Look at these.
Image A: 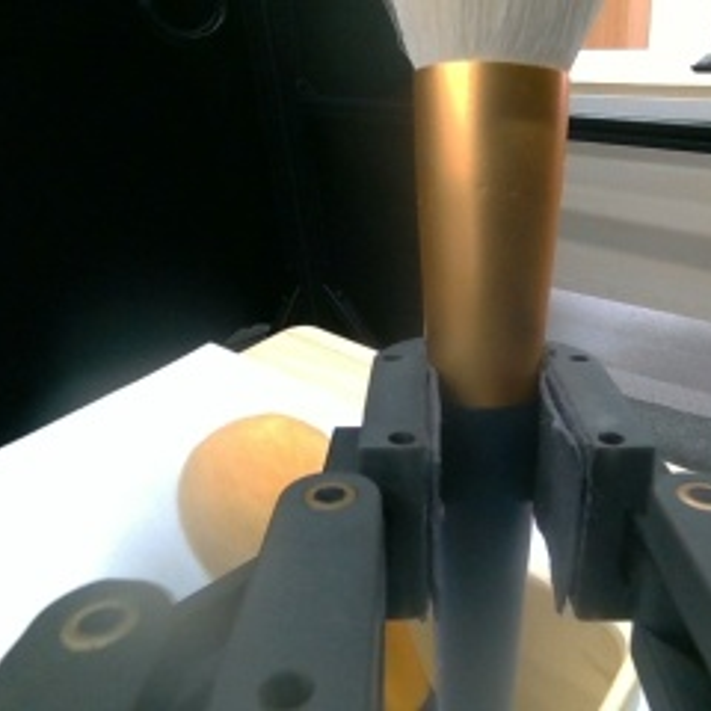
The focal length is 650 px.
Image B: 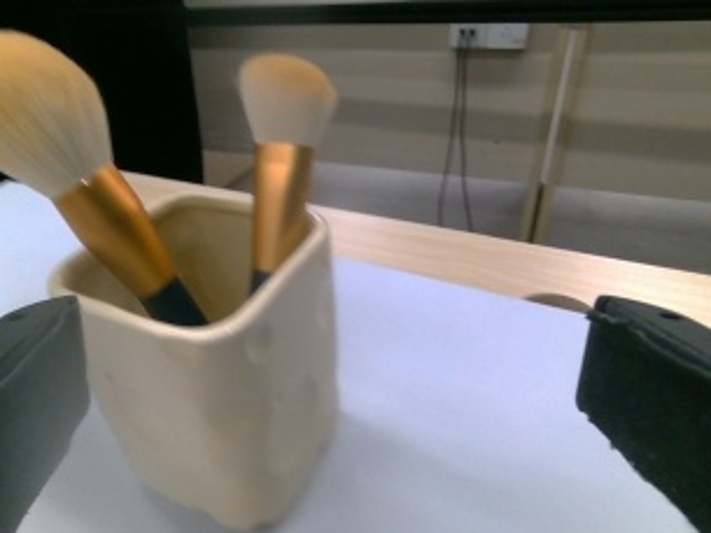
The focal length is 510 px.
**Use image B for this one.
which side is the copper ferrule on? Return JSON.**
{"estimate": "left"}

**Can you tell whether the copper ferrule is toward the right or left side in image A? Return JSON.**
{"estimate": "right"}

